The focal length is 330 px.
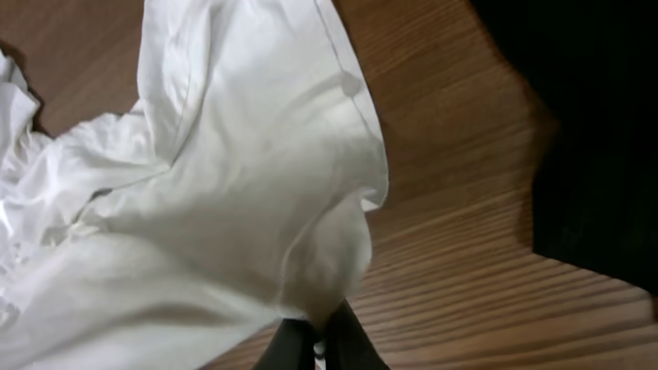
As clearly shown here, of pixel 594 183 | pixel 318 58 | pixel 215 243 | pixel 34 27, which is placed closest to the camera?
pixel 594 183

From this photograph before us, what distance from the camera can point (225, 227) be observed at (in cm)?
31.5

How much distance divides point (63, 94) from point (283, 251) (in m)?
0.296

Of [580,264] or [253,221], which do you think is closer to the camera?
[580,264]

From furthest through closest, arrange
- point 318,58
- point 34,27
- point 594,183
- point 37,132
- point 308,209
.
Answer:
point 37,132, point 34,27, point 308,209, point 318,58, point 594,183

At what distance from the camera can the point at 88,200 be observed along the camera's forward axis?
13.74 inches

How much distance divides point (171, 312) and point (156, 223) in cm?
9.2

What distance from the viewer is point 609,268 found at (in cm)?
22.8

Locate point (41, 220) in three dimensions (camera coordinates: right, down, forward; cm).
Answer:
(-32.0, 4.1, 37.1)

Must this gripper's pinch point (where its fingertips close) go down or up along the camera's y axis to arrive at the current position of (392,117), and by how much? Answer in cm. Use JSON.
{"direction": "up", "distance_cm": 8.6}

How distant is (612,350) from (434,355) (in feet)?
0.421

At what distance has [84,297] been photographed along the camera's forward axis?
36.0cm

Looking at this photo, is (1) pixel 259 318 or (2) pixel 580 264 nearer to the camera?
(2) pixel 580 264

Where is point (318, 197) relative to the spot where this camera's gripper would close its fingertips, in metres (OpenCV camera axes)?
(-0.006, -0.023, 0.190)

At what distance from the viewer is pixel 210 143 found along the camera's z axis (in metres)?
0.303

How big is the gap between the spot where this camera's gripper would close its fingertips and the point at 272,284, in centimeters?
23.0

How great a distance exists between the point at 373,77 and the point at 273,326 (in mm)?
254

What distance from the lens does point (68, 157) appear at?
33.8cm

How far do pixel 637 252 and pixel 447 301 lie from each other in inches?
5.13

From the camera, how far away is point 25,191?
378 mm

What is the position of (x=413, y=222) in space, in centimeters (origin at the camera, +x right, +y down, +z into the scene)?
(7.2, 3.2, 27.2)

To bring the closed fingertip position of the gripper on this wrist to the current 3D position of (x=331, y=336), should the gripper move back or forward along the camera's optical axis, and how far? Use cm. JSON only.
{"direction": "back", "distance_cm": 2.7}

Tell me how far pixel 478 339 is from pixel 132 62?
1.323ft

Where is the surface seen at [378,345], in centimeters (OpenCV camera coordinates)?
(4.8, 14.9, 30.4)

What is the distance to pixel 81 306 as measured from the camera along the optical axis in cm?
36.1

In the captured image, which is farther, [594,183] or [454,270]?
[454,270]

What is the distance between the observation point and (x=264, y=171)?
29.6 centimetres
